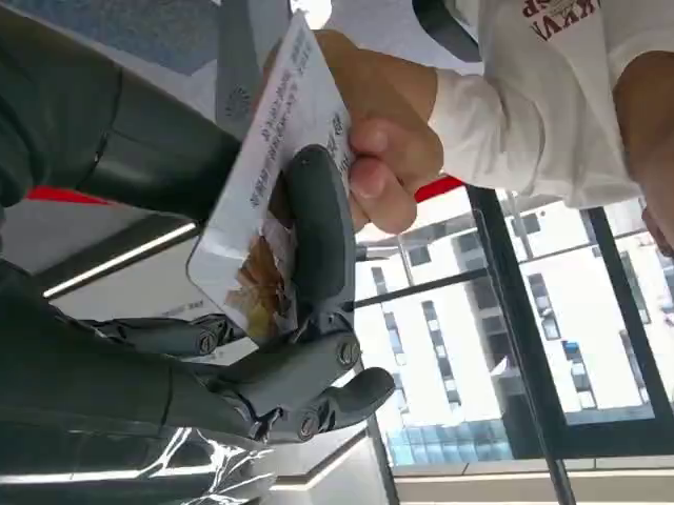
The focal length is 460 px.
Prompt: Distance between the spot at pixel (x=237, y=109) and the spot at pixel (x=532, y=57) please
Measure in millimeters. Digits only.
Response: 786

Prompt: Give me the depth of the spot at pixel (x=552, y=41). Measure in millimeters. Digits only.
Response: 643

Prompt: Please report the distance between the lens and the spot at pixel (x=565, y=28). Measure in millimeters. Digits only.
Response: 633

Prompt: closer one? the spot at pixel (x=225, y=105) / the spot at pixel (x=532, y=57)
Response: spot at pixel (x=532, y=57)

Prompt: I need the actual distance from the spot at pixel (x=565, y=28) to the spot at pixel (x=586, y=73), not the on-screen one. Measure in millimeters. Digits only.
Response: 70

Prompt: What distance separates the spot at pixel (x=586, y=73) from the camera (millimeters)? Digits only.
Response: 620

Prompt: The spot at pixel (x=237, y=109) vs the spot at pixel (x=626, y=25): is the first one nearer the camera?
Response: No.

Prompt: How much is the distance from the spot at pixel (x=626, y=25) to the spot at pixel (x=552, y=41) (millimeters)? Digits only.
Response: 89

